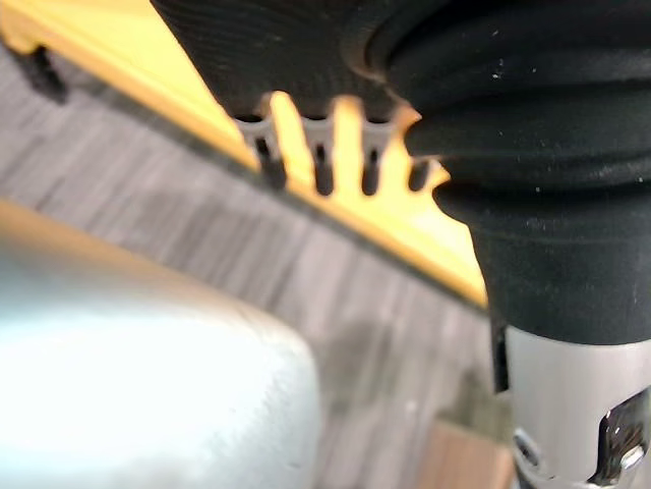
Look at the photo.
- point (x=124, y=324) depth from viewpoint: 0.09 m
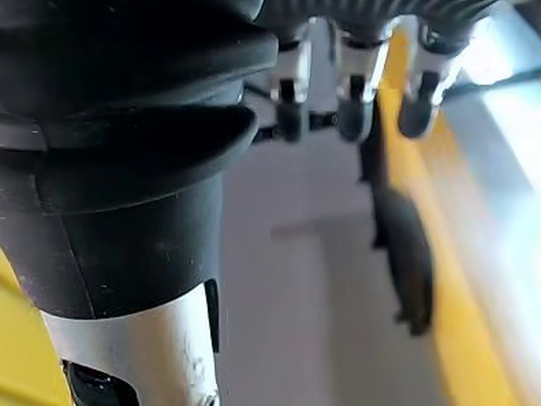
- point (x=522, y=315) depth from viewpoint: 0.33 m
